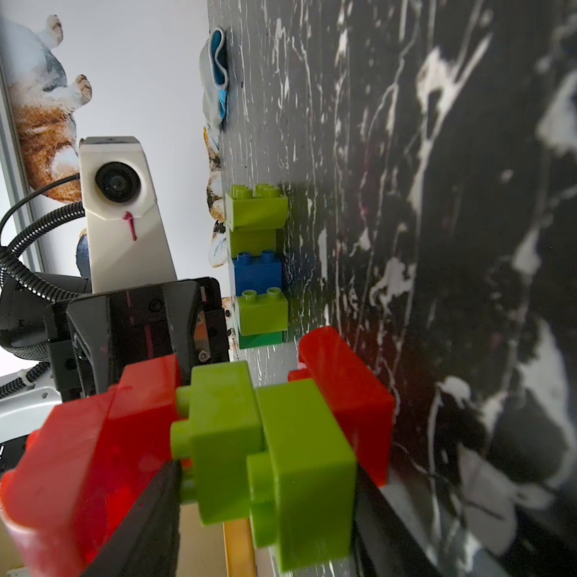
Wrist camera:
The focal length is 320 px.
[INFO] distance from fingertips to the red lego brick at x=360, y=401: 3.7 centimetres.
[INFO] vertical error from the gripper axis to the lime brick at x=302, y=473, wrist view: Up by 2.8 centimetres.
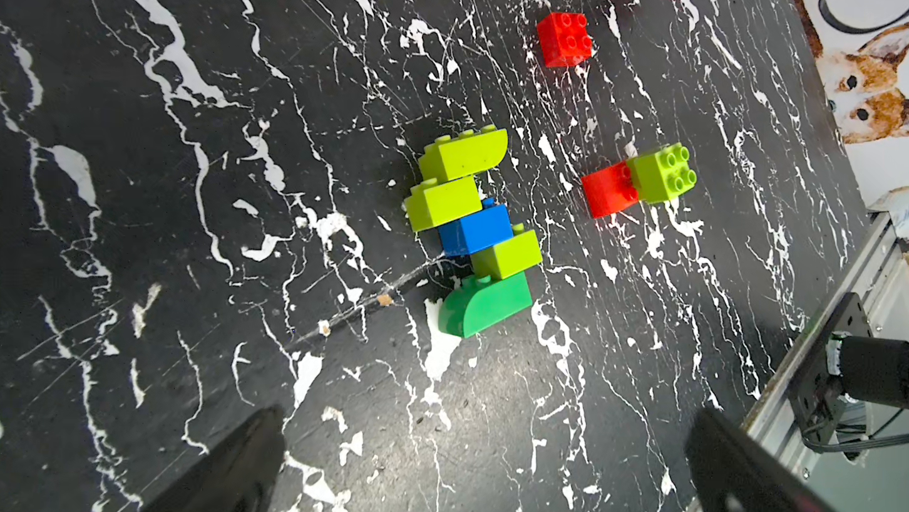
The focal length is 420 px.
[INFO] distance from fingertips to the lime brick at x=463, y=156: 15.3 centimetres.
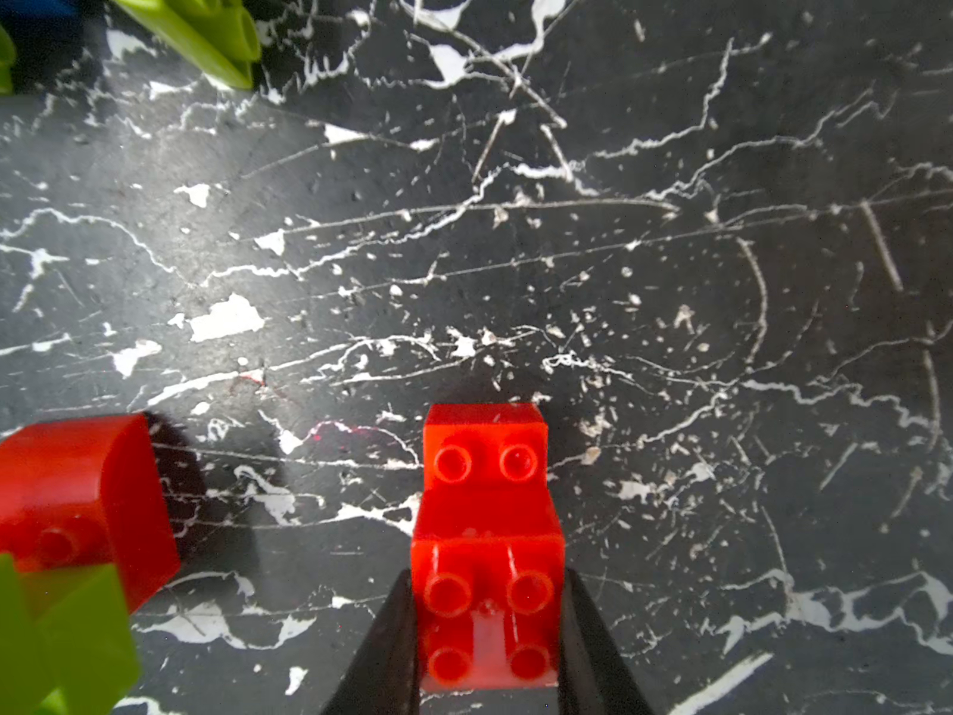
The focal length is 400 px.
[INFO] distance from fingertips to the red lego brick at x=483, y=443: 3.3 centimetres.
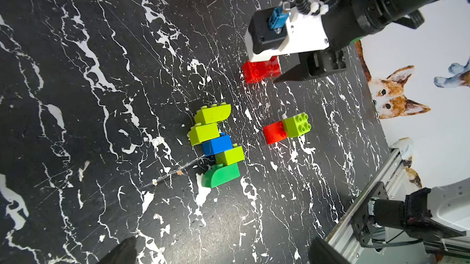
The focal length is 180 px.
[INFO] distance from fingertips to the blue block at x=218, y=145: 15.3 centimetres.
